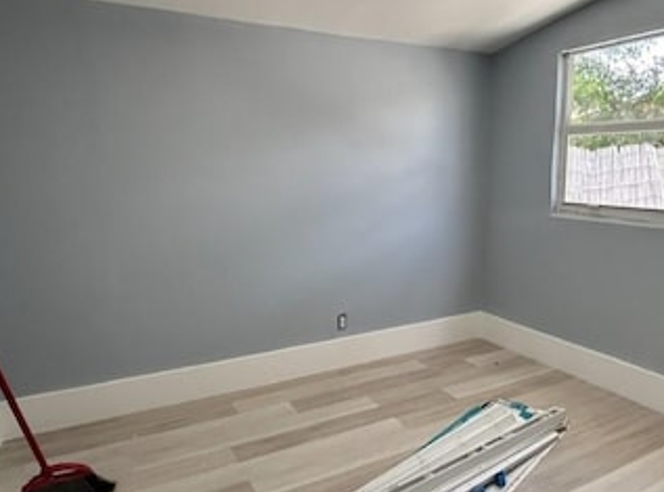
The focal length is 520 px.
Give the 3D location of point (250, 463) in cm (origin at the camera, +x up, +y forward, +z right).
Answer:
(-100, 244, -35)

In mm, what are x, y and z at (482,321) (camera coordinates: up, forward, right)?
(-598, 4000, 1222)

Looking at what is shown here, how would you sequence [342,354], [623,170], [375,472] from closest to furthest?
[375,472], [623,170], [342,354]

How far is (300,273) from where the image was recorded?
3.32 meters

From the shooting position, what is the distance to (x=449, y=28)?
127 inches

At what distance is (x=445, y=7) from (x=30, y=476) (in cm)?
313

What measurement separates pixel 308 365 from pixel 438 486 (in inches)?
57.6

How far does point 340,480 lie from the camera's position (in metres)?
2.27

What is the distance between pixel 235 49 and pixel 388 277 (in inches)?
69.0

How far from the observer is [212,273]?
3.09m

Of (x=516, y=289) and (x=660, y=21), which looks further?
(x=516, y=289)

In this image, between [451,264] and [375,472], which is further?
[451,264]

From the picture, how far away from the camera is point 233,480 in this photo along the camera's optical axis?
2322 mm

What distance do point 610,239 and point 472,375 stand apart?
122 cm

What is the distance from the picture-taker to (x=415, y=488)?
201cm

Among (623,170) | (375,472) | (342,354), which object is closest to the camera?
(375,472)

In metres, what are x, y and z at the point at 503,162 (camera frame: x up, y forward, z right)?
(0.62, 3.73, 1.30)

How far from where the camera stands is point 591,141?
3085 mm

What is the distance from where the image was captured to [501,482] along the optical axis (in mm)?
2162

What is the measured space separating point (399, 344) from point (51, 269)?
220 cm

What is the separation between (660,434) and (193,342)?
2.57 meters

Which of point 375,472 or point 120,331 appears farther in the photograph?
point 120,331

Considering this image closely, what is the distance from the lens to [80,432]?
279cm
